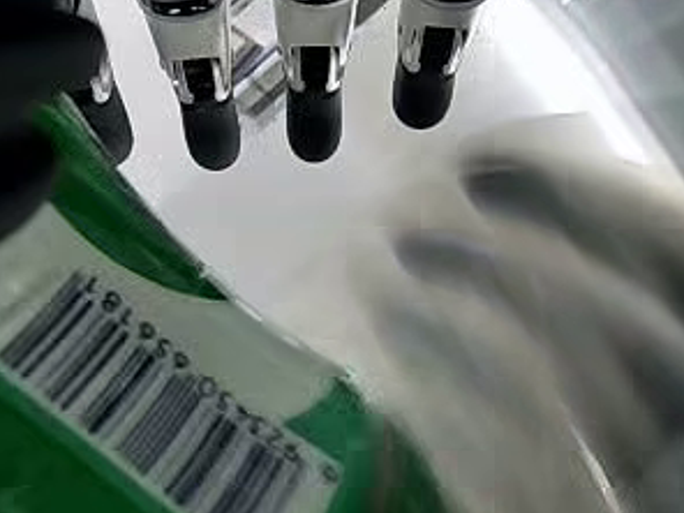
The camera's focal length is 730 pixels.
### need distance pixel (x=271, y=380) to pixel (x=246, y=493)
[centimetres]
1.5

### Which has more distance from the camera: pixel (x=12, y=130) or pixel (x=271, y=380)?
pixel (x=271, y=380)

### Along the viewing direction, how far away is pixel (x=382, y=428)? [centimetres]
11.2

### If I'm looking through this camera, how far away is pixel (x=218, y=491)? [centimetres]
9.2

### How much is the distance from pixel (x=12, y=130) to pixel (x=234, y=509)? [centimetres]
5.5

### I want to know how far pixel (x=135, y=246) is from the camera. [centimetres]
9.8

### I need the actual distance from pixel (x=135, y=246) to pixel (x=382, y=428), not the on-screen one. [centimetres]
4.6

